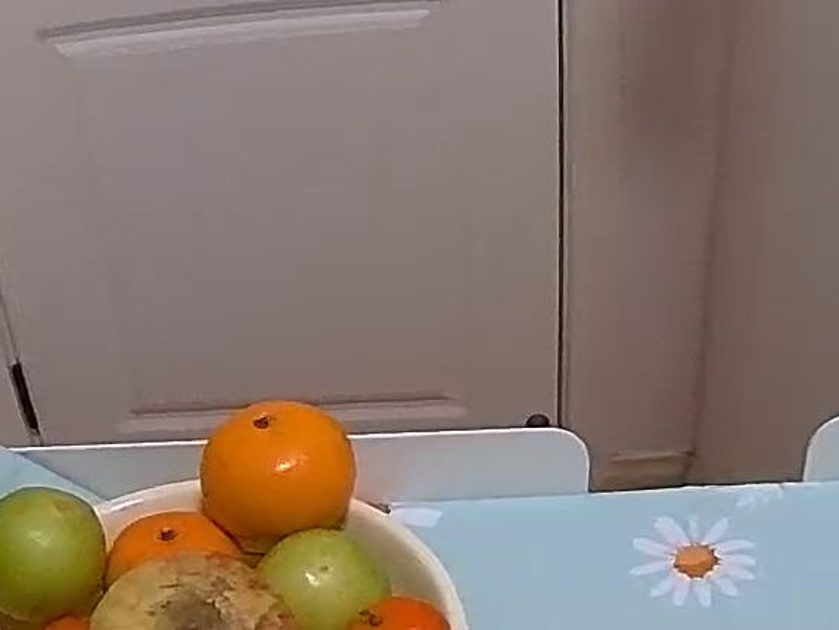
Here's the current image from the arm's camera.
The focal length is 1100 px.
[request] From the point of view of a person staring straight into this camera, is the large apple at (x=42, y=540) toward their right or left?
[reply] Right.
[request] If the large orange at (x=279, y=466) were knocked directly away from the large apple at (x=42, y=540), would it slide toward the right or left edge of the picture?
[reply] Right.
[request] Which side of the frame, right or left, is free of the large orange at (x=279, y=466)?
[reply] Right.
